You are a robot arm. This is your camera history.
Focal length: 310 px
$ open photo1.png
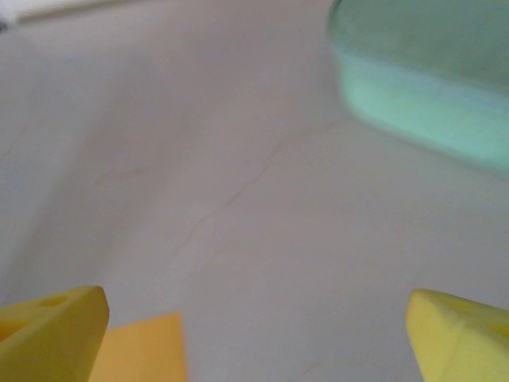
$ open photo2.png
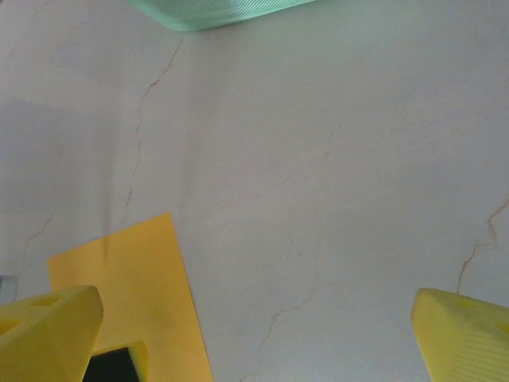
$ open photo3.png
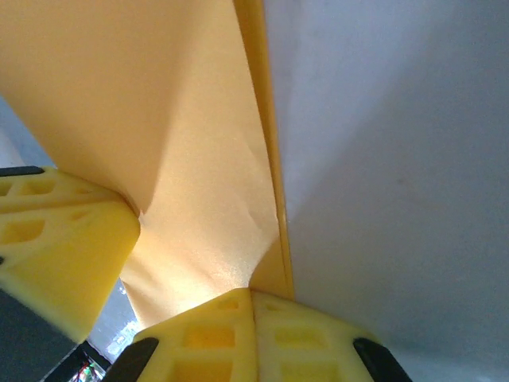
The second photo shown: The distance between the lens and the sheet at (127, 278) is 28.4 cm.
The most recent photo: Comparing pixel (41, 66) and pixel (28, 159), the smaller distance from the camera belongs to pixel (41, 66).
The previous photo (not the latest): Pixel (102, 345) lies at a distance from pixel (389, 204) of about 29.6 cm.
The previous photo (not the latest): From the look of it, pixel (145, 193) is 27.2 cm from the camera.
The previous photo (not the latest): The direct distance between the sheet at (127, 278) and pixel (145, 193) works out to 8.1 cm.
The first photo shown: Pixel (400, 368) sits 22.8 cm from the camera.
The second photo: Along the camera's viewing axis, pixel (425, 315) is 8.9 cm out.
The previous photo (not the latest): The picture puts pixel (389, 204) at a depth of 17.9 cm.
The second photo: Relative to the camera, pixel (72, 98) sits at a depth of 32.1 cm.
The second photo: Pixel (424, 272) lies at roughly 17.2 cm from the camera.
